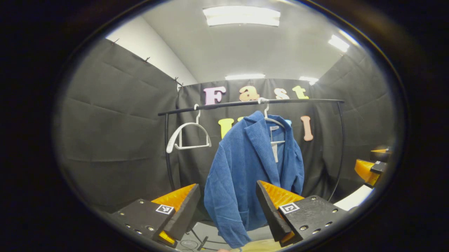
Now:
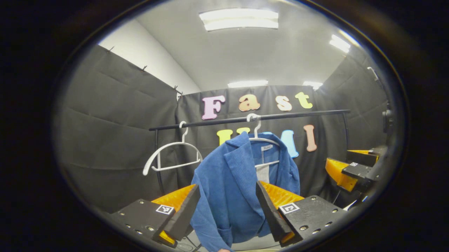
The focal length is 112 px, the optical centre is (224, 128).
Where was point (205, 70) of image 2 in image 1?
[203, 63]
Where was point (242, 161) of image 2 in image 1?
[261, 133]
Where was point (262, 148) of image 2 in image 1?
[271, 128]
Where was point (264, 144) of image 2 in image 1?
[272, 125]
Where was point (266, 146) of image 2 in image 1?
[274, 127]
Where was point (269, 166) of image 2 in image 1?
[277, 145]
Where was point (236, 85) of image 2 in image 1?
[235, 77]
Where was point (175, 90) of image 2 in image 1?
[176, 82]
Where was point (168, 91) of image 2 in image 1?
[169, 82]
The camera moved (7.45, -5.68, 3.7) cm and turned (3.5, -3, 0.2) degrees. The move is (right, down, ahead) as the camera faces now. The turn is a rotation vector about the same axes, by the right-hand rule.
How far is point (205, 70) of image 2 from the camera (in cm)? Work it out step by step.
Match in image 1: (203, 63)
Lens distortion: too large to triangulate
Depth ≈ 237.4 cm
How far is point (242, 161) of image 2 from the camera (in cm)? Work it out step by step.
Match in image 1: (261, 133)
Lens distortion: too large to triangulate
Depth ≈ 25.9 cm
